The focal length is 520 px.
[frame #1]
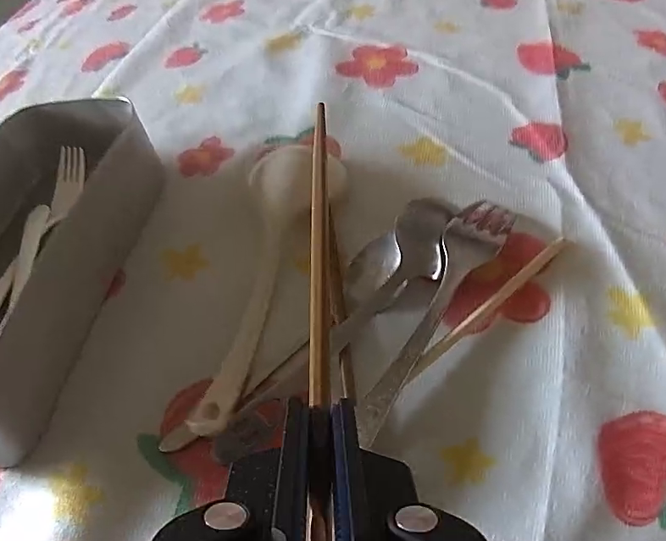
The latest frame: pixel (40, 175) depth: 32cm
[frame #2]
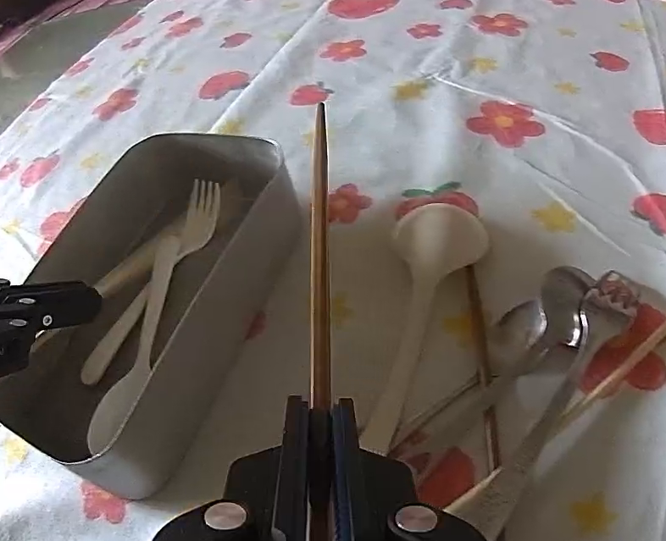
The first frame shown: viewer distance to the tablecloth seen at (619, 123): 28cm
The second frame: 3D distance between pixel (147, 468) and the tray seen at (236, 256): 11cm
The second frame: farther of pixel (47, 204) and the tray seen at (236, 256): Pixel (47, 204)
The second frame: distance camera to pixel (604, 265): 26cm
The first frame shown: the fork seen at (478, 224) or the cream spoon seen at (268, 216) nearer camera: The fork
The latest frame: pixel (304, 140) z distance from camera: 38cm
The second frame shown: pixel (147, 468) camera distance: 21cm
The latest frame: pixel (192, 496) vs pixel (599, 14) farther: Pixel (599, 14)
